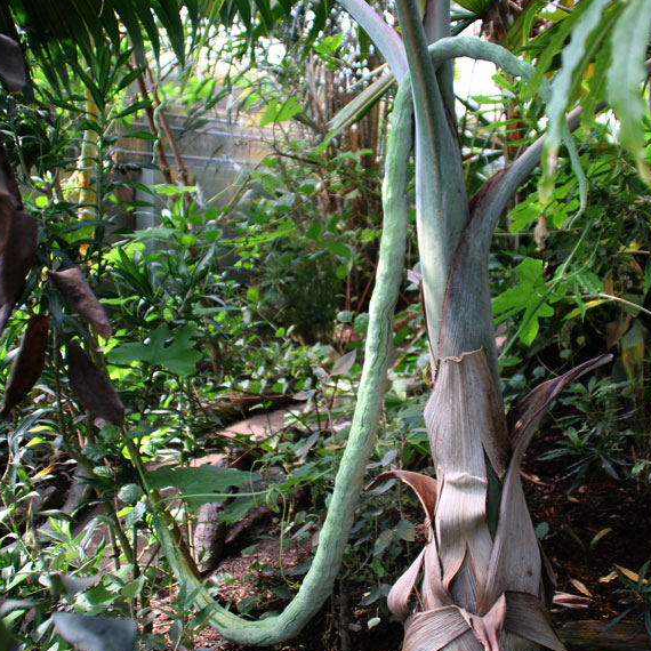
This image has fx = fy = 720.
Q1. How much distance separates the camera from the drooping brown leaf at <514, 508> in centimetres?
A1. Looks like 84.0 centimetres.

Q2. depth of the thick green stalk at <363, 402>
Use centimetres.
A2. 83.2 centimetres or so.

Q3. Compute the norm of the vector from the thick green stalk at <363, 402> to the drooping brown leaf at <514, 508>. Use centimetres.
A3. That's roughly 21.5 centimetres.

